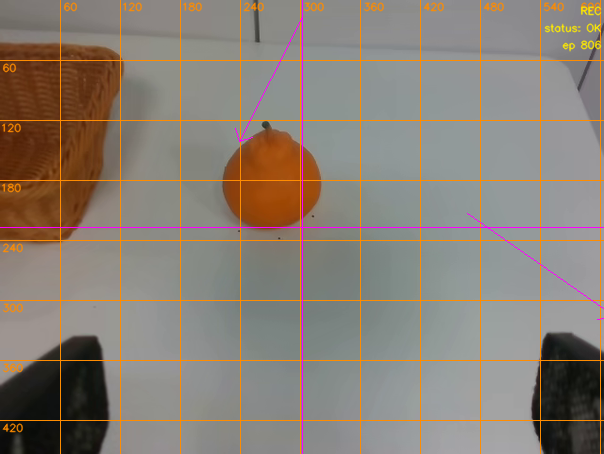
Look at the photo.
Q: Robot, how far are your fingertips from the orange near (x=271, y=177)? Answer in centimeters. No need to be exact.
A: 35 cm
